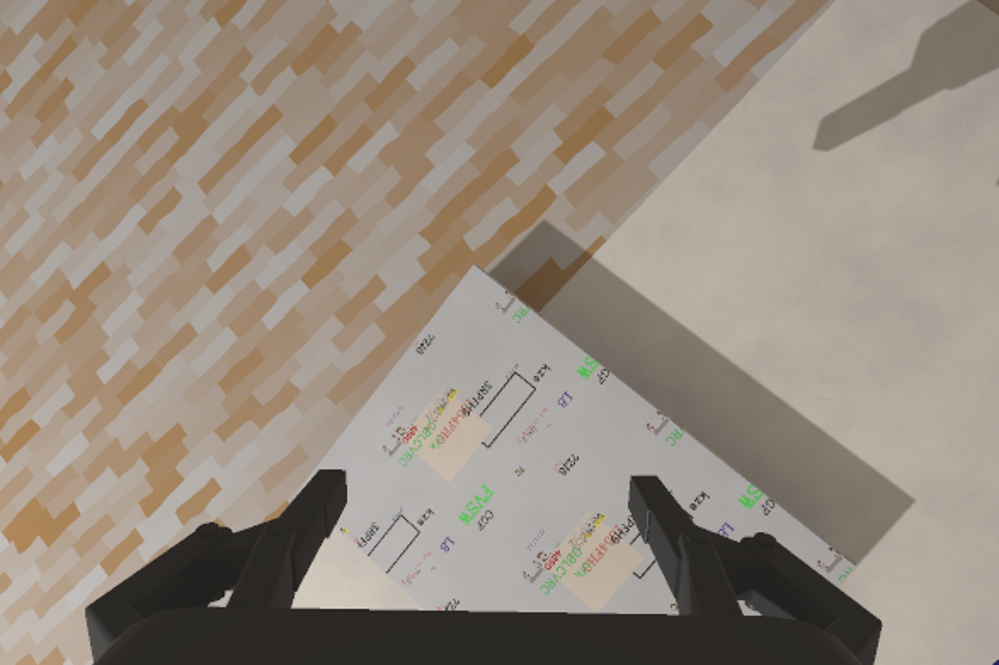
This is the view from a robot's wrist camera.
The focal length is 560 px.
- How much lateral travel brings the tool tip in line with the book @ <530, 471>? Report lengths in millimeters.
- Best guess: 19 millimeters to the right.
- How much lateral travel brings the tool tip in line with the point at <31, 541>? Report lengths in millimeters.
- Best guess: 296 millimeters to the left.
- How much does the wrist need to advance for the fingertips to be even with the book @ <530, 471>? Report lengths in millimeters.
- The book @ <530, 471>: 102 millimeters.
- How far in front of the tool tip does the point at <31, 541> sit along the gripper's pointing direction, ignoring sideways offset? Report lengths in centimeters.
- About 17.5 centimeters along the axis.
